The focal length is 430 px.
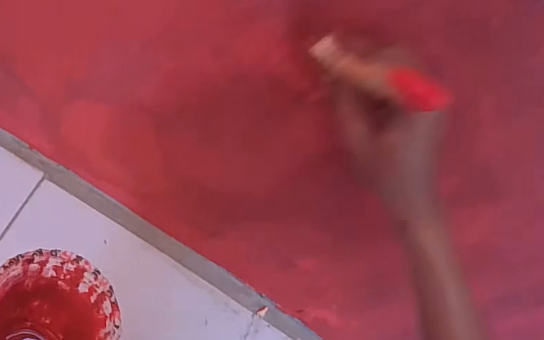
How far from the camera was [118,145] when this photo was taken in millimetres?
503

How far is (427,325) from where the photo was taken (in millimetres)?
313

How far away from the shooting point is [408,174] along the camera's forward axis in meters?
0.294

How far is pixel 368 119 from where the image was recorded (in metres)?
0.290

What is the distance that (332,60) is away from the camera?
303 millimetres

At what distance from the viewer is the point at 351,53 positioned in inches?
11.38

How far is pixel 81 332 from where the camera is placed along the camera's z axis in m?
0.283

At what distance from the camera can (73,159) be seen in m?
0.544

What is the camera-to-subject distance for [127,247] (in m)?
0.557
